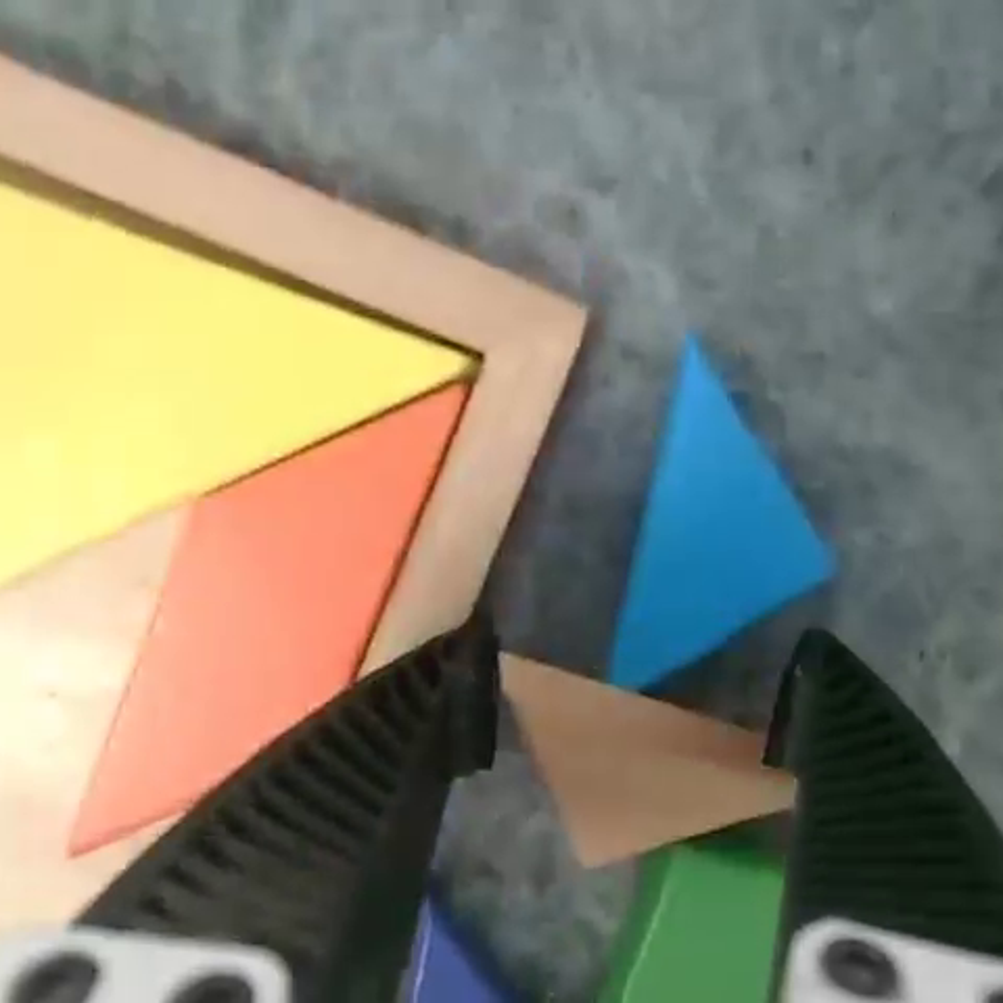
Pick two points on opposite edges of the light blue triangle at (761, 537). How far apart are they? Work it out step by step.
True size ≈ 2.4 cm
Opposite edges: (646, 509), (831, 554)
Size in the image = √((831 - 646)² + (554 - 509)²) = 190 px
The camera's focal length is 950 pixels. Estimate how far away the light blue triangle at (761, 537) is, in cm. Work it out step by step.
Distance = focal length · true size / size in the image = 950 · 2.4 / 190 = 12.0 cm
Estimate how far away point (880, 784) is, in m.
0.094
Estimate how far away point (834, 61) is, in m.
0.118
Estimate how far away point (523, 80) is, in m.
0.117
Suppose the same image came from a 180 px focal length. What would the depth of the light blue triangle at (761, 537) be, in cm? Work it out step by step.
Distance = focal length · true size / size in the image = 180 · 2.4 / 190 = 2.3 cm
